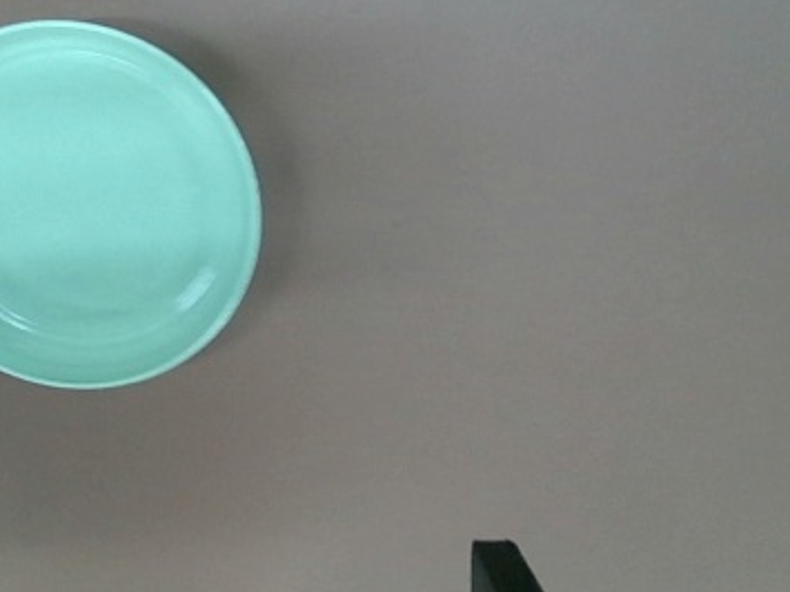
> How far are the fingers' ends from the green plate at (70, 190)?
It measures 33.2 cm.
